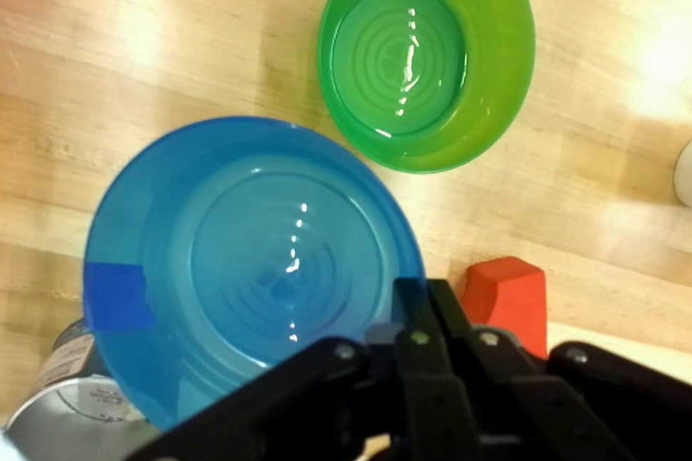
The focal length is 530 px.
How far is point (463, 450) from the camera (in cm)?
8.2
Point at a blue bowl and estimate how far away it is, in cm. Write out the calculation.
Position in the image: (280, 243)
Edges: (86, 319), (381, 183)
Size in the image = √((381 - 86)² + (319 - 183)²) = 325 px
Real size ≈ 11.3 cm
Distance from the camera = focal length · real size / size in the image = 530 · 11.3 / 325 = 18.4 cm
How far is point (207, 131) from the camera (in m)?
0.182
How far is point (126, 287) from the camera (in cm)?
18.6
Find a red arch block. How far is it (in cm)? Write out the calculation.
Position in the image: (517, 303)
Edges: (465, 275), (547, 317)
Size in the image = √((547 - 465)² + (317 - 275)²) = 92 px
Real size ≈ 5.8 cm
Distance from the camera = focal length · real size / size in the image = 530 · 5.8 / 92 = 33.4 cm
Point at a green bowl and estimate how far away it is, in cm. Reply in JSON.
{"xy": [494, 86], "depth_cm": 30.1}
